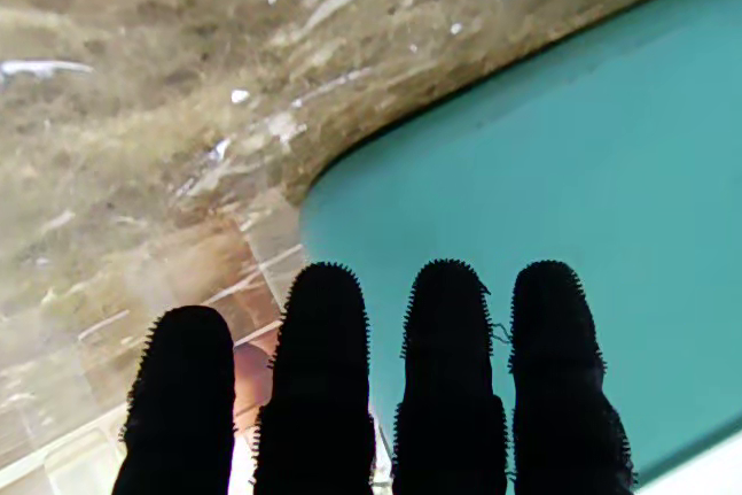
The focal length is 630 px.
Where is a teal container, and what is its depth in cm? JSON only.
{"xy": [645, 159], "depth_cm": 22.3}
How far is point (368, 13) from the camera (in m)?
0.153
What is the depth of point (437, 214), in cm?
21.9
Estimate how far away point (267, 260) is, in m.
0.315
